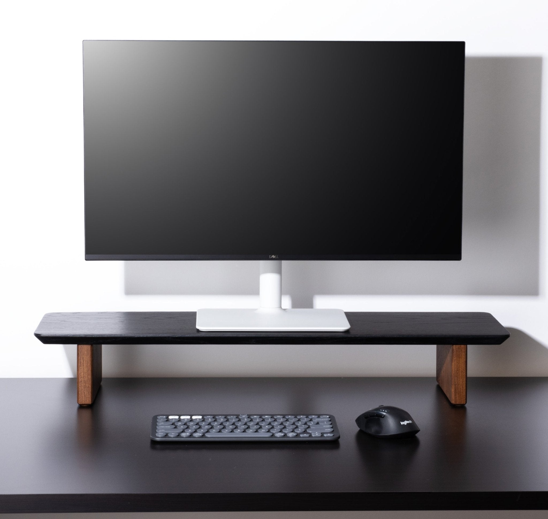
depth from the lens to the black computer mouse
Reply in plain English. Along the camera's viewing axis, the black computer mouse is 1.37 m out.
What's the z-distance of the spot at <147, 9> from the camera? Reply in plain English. The spot at <147, 9> is at a depth of 1.61 m.
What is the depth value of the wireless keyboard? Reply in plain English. The scene depth at the wireless keyboard is 1.37 m.
